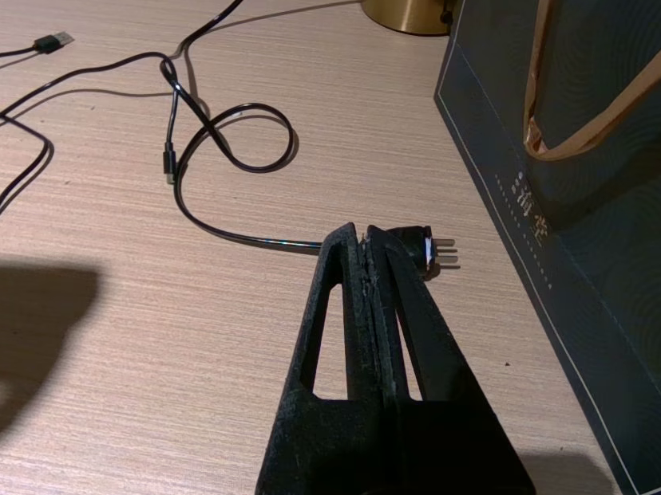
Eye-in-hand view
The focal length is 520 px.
**Question:** Compute the depth of the chunky plug in camera coordinates.
**Answer:** about 323 mm

**Question:** I need the actual distance from the surface at (110,340) to the surface at (116,88), not the on-screen one.
**Answer:** about 232 mm

**Question:** If I'm looking through this camera, how far away is the surface at (94,289)?
**Answer:** about 309 mm

